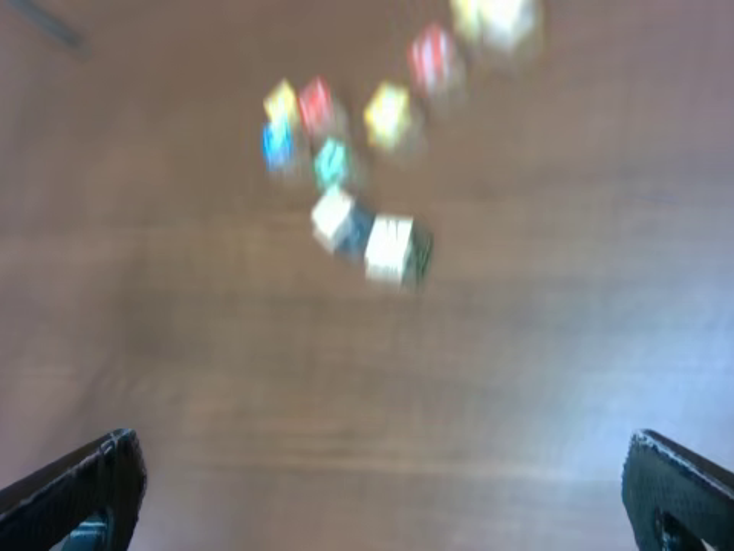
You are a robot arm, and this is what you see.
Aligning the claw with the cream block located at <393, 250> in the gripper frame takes 1 centimeter to the right and 5 centimeters down.
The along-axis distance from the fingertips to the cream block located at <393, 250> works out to 23 centimeters.
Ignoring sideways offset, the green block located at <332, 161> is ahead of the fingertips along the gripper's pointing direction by 31 centimeters.
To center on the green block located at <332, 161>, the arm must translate left.
